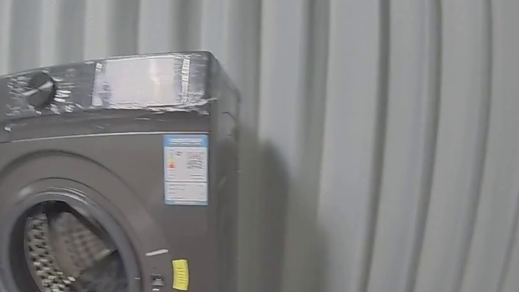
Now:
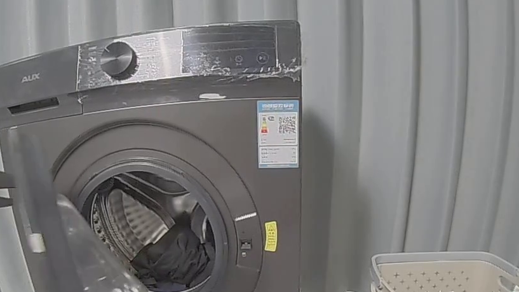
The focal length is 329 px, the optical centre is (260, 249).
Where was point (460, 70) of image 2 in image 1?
[429, 104]
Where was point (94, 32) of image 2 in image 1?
[61, 53]
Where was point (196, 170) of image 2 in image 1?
[109, 203]
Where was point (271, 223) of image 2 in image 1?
[180, 261]
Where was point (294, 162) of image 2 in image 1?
[202, 199]
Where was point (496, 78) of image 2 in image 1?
[469, 112]
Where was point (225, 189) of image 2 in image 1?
[136, 223]
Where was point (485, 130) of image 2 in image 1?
[455, 167]
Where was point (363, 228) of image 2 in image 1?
[321, 265]
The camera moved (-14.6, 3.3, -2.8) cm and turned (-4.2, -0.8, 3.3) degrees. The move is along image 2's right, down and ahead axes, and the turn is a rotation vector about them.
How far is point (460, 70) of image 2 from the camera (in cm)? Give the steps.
Match in image 1: (429, 104)
Lens distortion: too large to triangulate
Estimated depth ≈ 93.0 cm
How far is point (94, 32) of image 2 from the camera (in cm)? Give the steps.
Match in image 1: (61, 53)
Lens distortion: too large to triangulate
Estimated depth ≈ 88.9 cm
